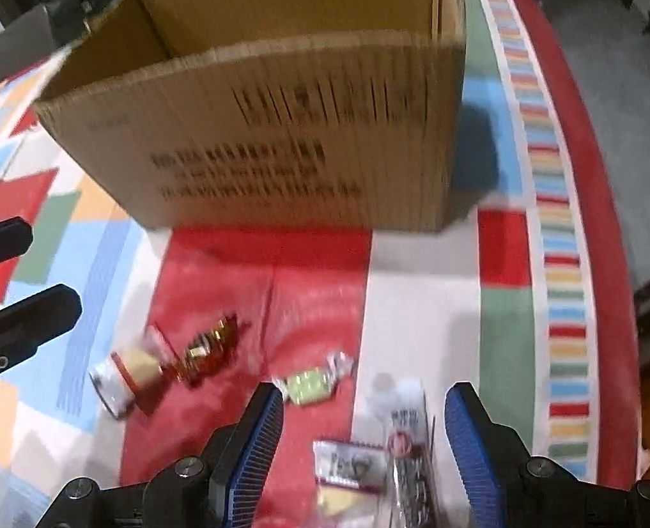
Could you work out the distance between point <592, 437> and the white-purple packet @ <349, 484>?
14.7 cm
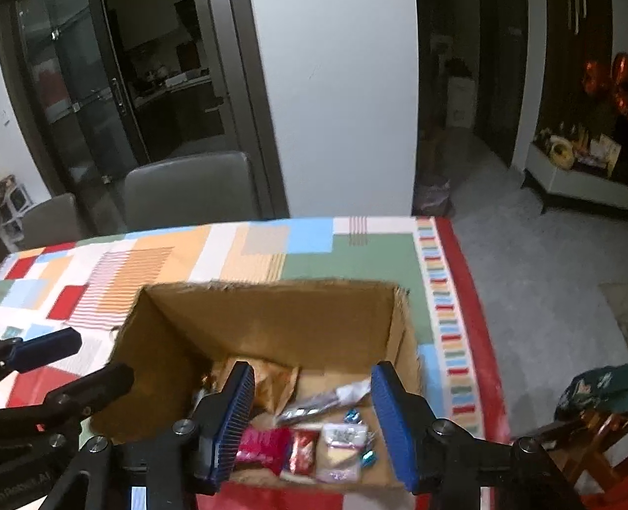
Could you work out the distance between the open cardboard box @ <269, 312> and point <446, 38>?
365.0 cm
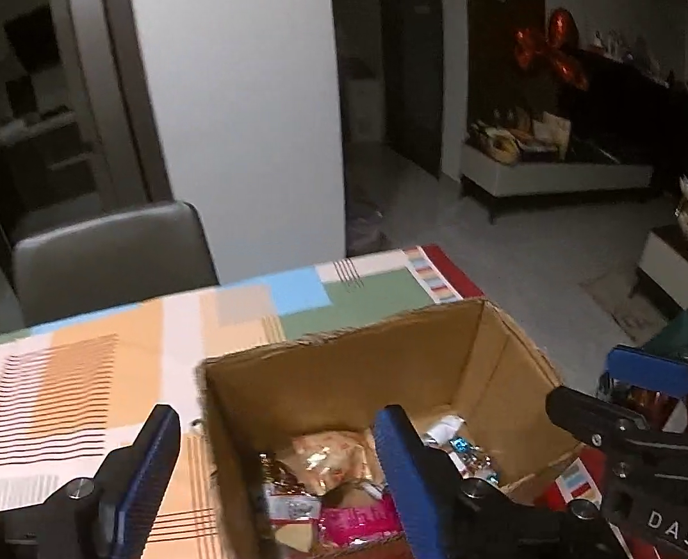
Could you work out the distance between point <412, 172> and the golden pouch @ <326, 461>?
283.7 cm
